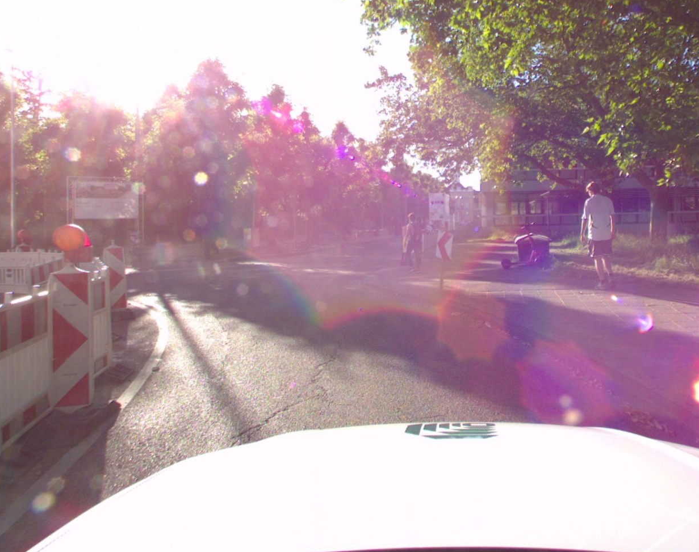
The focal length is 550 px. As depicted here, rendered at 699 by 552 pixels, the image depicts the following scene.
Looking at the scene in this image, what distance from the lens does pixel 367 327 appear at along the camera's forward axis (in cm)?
793

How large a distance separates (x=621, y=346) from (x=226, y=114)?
83.8 feet

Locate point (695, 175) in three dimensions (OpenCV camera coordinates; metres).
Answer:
(4.56, -1.28, 6.55)

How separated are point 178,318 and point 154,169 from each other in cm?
1756

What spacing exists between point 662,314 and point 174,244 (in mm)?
34402

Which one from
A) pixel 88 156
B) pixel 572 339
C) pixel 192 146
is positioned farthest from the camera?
pixel 88 156

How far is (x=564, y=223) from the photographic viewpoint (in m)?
42.7

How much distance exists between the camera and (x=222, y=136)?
2722 cm

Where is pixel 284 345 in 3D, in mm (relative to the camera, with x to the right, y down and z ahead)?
(-755, 835, 7227)

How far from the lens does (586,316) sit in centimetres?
715

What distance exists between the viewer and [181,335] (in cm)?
817

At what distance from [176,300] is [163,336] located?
408 centimetres

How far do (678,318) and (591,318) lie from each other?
1.11m

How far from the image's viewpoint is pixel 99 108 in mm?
30313

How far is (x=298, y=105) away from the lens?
41.0 meters

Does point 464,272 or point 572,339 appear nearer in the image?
point 572,339

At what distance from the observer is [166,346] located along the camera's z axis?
7542 millimetres

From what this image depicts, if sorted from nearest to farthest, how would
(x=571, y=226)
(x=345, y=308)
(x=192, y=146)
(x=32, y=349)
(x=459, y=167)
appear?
(x=32, y=349)
(x=345, y=308)
(x=192, y=146)
(x=459, y=167)
(x=571, y=226)

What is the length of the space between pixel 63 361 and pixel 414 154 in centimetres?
3151

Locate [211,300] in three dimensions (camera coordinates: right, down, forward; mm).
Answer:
(-2644, 439, 11706)

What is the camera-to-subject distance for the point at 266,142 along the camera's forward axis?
28902 millimetres

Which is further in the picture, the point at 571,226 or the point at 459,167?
the point at 571,226

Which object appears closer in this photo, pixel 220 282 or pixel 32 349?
pixel 32 349
